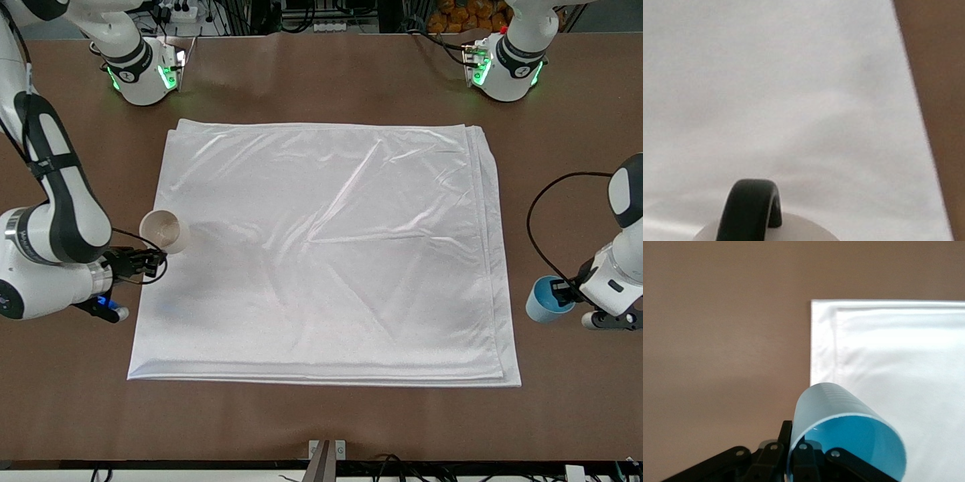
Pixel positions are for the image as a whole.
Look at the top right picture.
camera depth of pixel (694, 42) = 8.6 in
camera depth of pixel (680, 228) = 12.2 in
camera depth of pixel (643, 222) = 12.1 in
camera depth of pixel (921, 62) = 8.8 in
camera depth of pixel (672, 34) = 8.5 in
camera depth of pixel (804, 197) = 11.2 in
